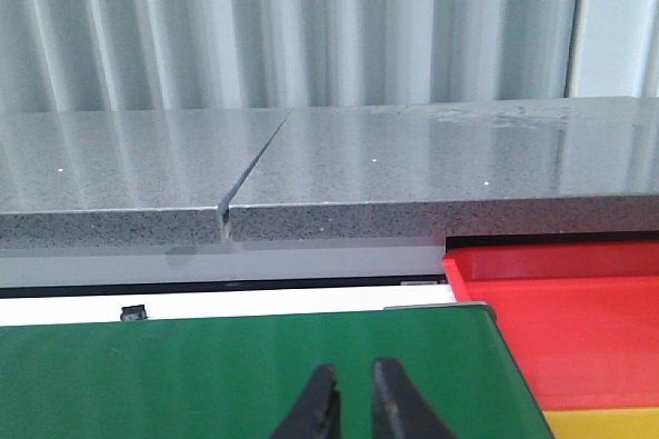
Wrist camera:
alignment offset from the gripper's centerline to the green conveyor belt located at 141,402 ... Left 11.8 centimetres, down 11.0 centimetres.
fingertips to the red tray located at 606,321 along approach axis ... 32.4 centimetres.
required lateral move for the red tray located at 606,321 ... Right.
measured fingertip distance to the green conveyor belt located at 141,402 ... 22.4 centimetres.
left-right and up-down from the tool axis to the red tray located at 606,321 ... Right 21.9 centimetres, down 15.1 centimetres.
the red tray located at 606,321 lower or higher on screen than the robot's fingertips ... Higher.
